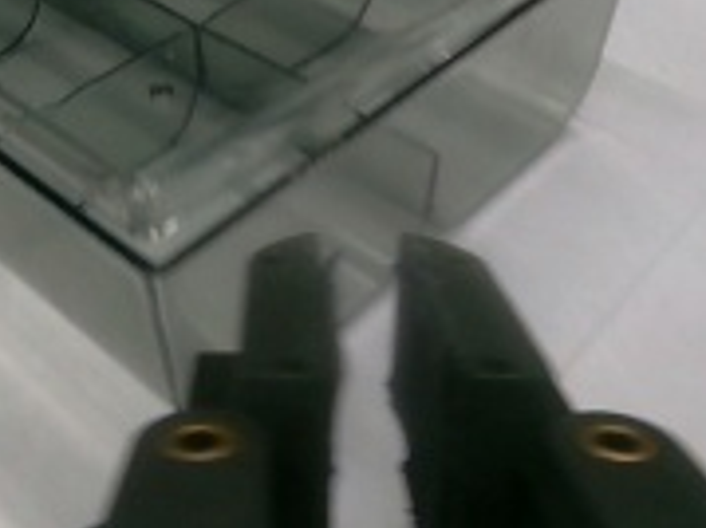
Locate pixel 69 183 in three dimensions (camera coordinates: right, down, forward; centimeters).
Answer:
(-3.7, -1.1, 11.0)

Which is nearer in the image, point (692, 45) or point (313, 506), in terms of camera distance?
point (313, 506)

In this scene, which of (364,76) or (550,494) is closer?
(550,494)

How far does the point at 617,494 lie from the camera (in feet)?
0.213

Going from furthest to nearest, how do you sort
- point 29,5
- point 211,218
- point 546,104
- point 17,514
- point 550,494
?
point 29,5
point 546,104
point 17,514
point 211,218
point 550,494

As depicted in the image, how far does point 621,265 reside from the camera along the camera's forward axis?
0.168 metres

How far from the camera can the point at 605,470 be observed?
68 millimetres

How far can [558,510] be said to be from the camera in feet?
0.224

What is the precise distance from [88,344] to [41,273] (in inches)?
0.63

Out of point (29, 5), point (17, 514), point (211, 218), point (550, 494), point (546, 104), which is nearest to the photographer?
point (550, 494)

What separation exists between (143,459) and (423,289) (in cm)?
3.8

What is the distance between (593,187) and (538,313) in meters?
0.039

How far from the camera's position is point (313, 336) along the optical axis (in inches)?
3.23

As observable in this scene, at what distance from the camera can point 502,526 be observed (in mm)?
76

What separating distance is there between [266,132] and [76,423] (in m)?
0.062

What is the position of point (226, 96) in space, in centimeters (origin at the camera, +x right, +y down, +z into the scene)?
(-2.7, -3.6, 18.2)

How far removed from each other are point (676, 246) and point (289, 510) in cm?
12.3

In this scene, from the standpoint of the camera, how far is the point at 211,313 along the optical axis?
10.1cm

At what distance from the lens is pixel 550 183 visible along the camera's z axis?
18.4 cm

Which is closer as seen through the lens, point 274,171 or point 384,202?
point 274,171

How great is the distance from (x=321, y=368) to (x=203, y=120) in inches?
4.86

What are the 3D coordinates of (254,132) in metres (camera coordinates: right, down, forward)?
(-0.013, -0.018, 0.114)

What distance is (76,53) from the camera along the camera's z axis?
210 mm
